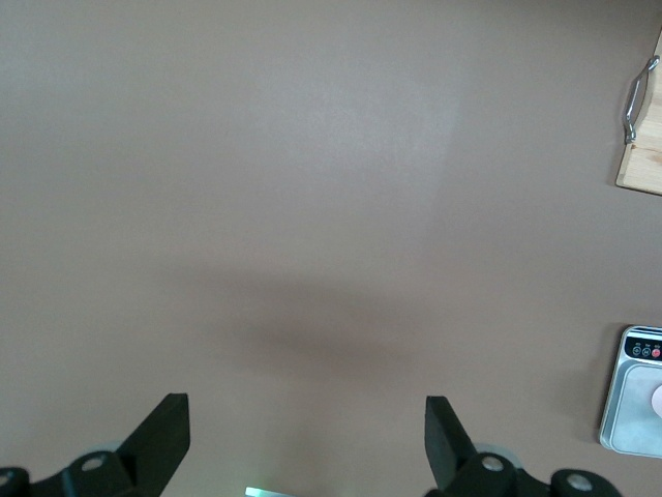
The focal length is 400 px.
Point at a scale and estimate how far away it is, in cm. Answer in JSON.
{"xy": [626, 408], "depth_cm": 59.6}
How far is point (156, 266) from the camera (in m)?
0.610
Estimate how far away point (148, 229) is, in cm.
60.1
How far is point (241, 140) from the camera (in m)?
0.578
